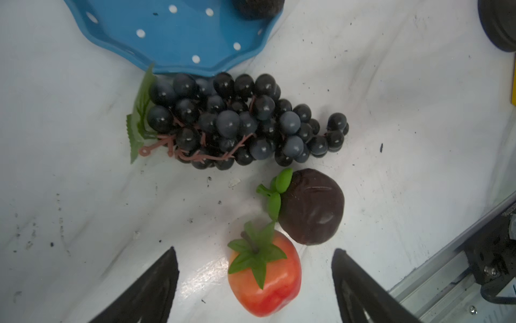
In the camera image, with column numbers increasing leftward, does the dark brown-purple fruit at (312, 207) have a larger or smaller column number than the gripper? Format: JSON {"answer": "smaller"}
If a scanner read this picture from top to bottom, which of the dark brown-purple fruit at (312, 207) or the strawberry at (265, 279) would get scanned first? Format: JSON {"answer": "the dark brown-purple fruit"}
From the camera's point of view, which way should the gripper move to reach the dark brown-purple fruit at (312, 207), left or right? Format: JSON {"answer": "right"}
